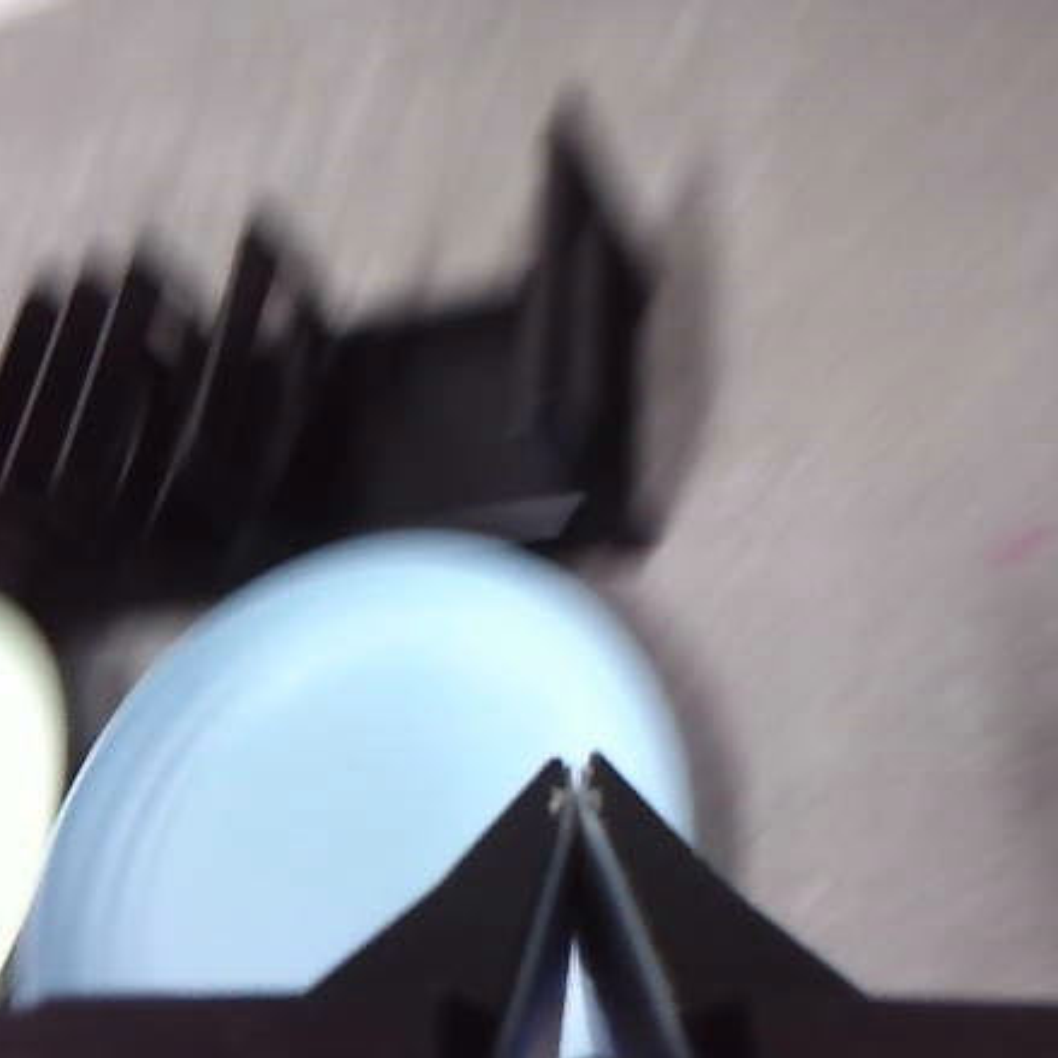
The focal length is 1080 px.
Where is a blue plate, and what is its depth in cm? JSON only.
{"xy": [343, 724], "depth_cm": 34.4}
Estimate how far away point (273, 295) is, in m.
0.374
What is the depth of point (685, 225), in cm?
38.9
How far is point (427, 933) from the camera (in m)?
0.088
